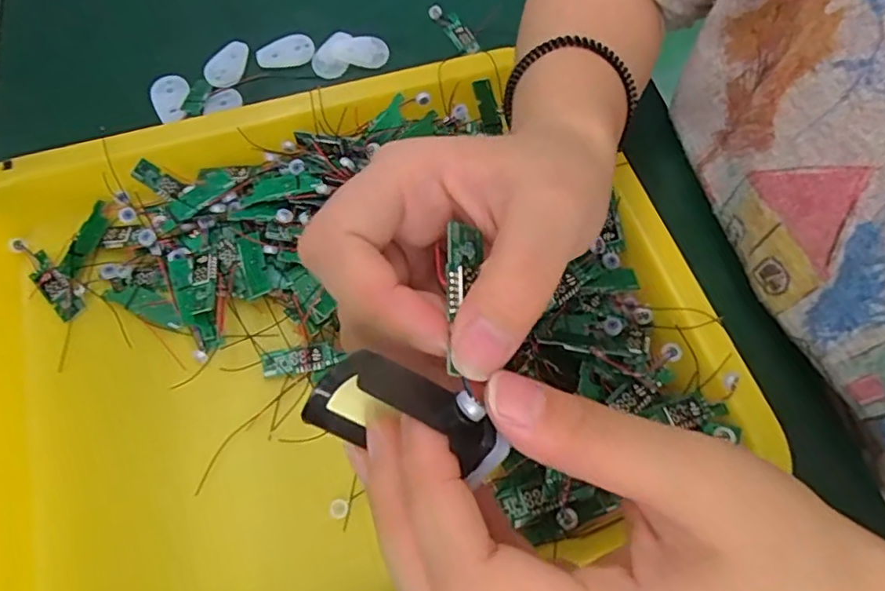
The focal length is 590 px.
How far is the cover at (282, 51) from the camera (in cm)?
37.1
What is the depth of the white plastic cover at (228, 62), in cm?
36.5
